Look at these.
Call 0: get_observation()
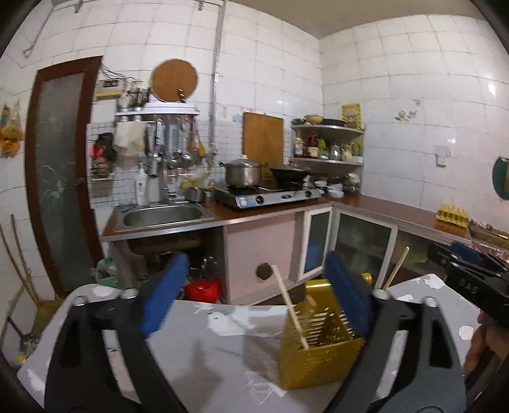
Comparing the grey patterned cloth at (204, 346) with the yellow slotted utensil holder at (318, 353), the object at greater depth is the grey patterned cloth.
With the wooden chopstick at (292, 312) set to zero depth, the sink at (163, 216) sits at 77cm.
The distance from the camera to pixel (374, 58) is 132cm.
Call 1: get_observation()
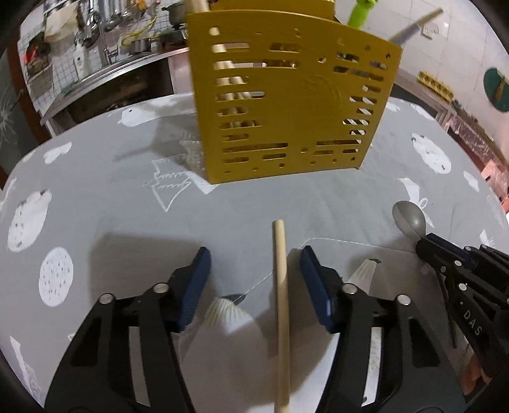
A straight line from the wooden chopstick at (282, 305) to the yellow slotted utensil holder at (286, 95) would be 13cm long.
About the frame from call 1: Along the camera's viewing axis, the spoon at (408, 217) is 14cm out.
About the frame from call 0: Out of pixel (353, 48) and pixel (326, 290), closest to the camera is pixel (326, 290).
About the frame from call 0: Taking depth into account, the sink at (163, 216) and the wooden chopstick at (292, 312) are 95cm apart.
